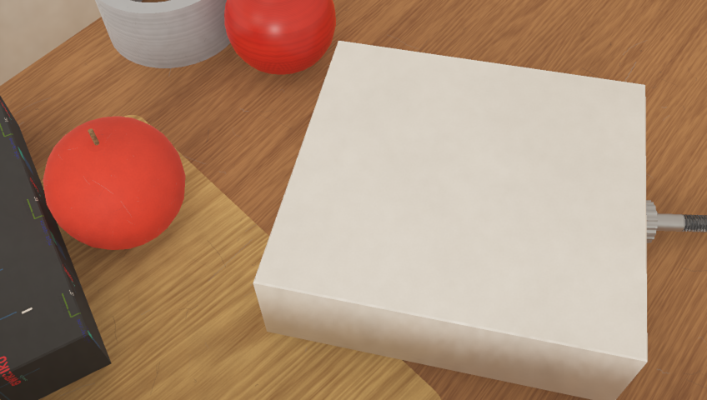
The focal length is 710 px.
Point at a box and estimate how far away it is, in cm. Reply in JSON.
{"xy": [468, 221], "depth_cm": 34.4}
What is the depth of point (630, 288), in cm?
32.2
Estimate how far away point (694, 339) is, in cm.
36.6
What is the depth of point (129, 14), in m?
0.452
